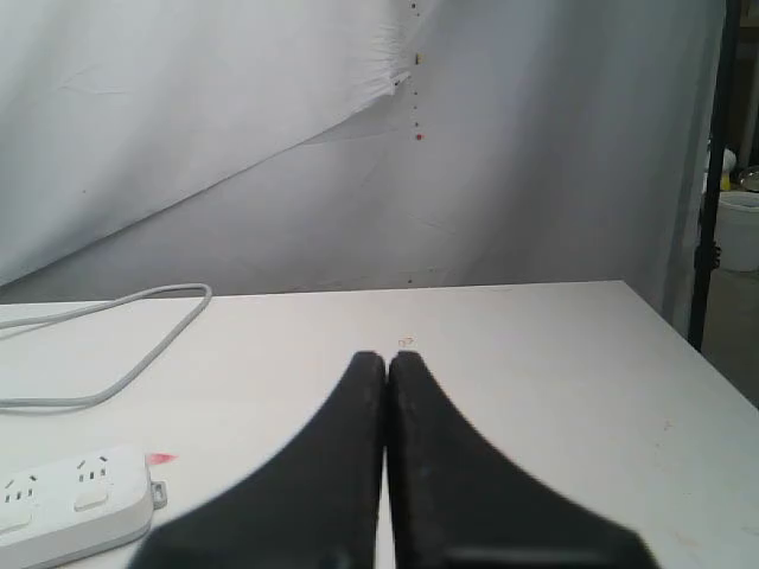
- fingers -> the power strip: lateral, vertical, depth? [centimetres]
- It's 17.4 cm left, 18.4 cm down and 17.4 cm forward.
